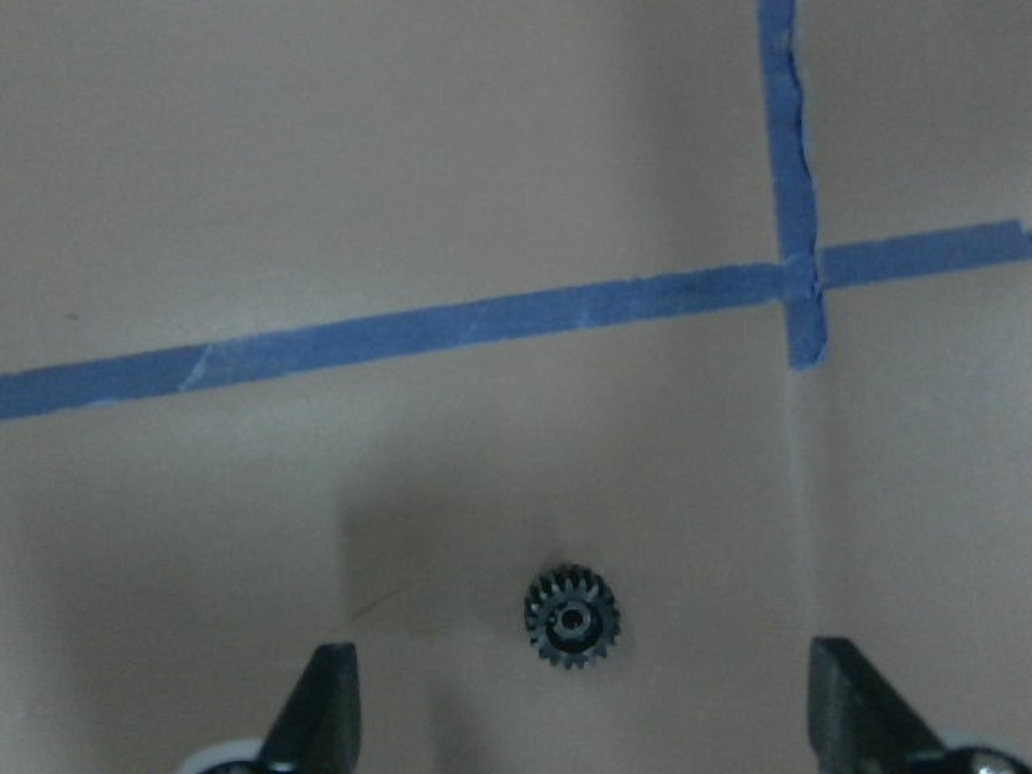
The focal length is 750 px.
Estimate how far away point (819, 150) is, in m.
0.172
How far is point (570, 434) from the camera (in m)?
0.176
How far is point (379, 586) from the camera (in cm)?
17.8
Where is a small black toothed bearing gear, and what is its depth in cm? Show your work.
Location: (571, 613)
Endpoints: (557, 568), (585, 663)
Size in the image = √((585 − 557)² + (663 − 568)²) = 99 px
Real size ≈ 2.3 cm
Depth = focal length × real size / size in the image = 750 × 2.3 / 99 = 17.4 cm
